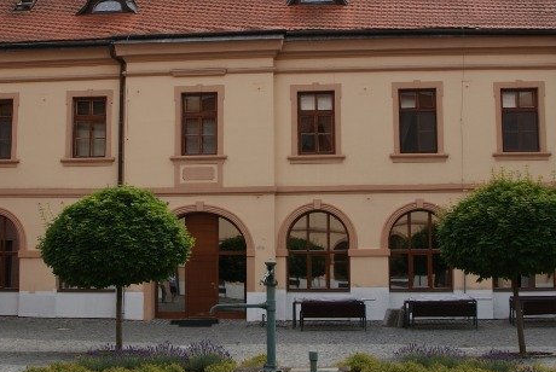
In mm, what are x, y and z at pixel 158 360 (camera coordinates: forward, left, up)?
(13313, 1727, -2523)

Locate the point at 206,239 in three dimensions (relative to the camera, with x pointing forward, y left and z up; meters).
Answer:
(24.52, 1.93, -1.43)

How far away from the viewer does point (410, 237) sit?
2436cm

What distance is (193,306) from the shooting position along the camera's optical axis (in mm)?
24568

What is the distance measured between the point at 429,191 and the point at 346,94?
3.37 metres

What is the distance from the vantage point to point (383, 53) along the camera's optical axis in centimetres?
2468

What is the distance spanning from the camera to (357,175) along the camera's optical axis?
24387mm

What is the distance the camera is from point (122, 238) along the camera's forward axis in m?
14.8

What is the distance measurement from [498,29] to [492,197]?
33.1ft

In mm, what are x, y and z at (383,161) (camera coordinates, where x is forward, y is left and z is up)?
(24408, -2783, 663)

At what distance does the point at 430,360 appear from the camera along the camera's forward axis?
43.1ft

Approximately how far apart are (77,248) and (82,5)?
13.7 m

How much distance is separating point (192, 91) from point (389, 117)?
5.33m

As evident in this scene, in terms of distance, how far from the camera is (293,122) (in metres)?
24.7

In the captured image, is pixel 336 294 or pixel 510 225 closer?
pixel 510 225

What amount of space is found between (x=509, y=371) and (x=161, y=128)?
14.8 metres

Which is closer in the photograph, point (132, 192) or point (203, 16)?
point (132, 192)

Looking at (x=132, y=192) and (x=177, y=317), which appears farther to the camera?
(x=177, y=317)

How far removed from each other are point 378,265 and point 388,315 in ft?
6.75

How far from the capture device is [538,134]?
24.7 m

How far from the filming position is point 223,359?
13.3m
